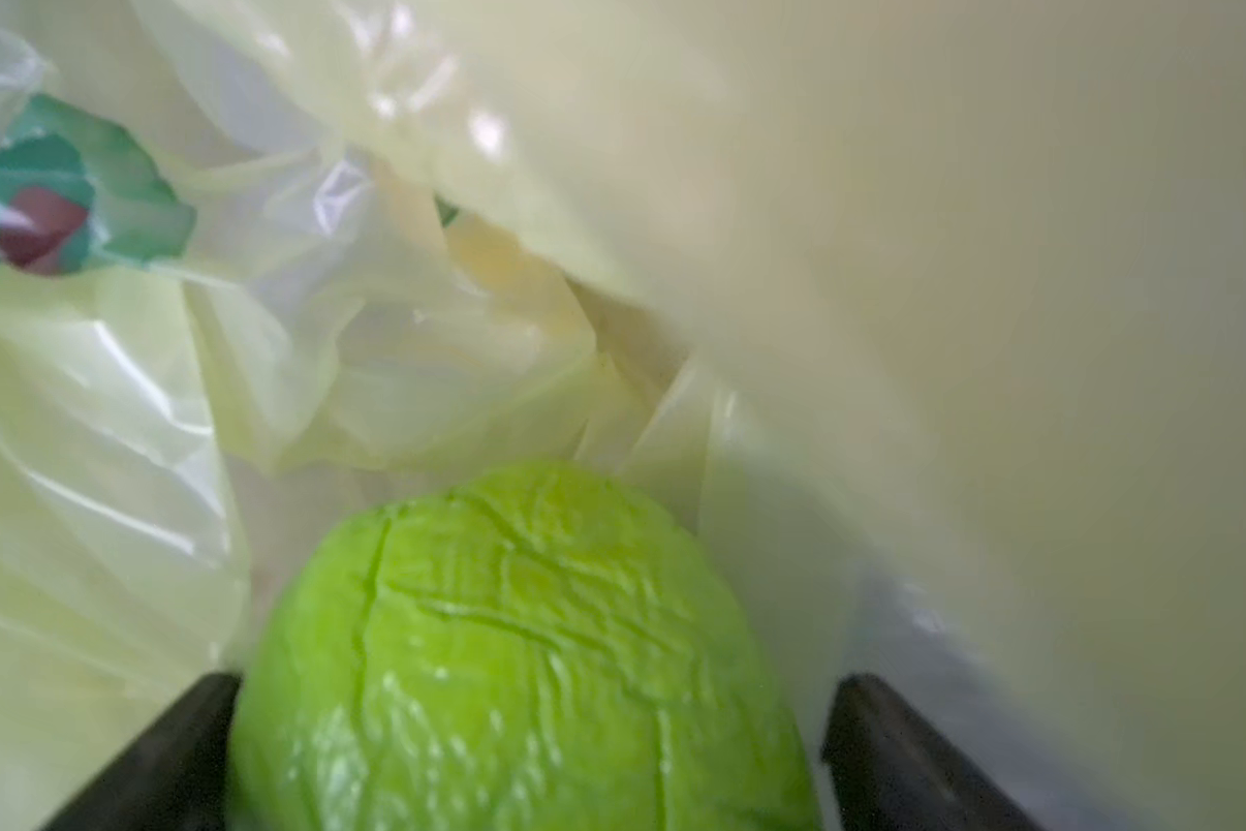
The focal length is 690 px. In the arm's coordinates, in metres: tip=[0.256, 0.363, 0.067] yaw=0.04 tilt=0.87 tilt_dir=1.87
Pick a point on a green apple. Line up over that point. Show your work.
Green apple: at (522, 769)
Spot straight below the gripper: (543, 719)
Offset right in the image ≈ 0.005 m (as if seen from straight overhead; perspective puts the point's pixel left of the landing spot)
Offset up in the image ≈ -0.001 m
Image right, in the arm's axes = (cos(yaw), sin(yaw)) = (cos(0.04), sin(0.04)) = (0.999, 0.040)
Image up, in the arm's axes = (-sin(yaw), cos(yaw)) = (-0.040, 0.999)
Move = offset right · image right + offset up · image up = 0.005 · (0.999, 0.040) + (-0.001) · (-0.040, 0.999) = (0.005, -0.001) m
New position = tip + move = (0.256, 0.363) + (0.005, -0.001) = (0.261, 0.362) m
Distance to move = √(0.005² + (-0.001)²) = 0.005 m
Already lined up (within 0.02 m)? 0.005 < 0.02, so yes
